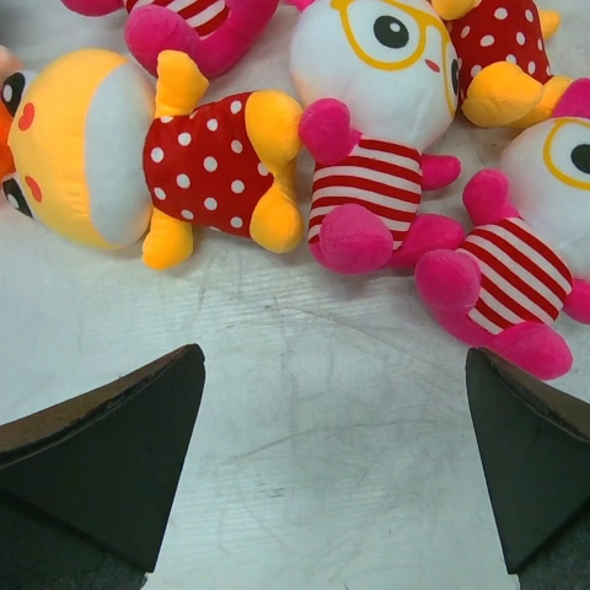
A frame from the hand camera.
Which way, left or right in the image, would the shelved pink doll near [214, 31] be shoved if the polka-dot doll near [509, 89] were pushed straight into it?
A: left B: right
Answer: A: left
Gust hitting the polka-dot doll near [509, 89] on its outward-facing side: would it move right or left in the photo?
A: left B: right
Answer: A: left
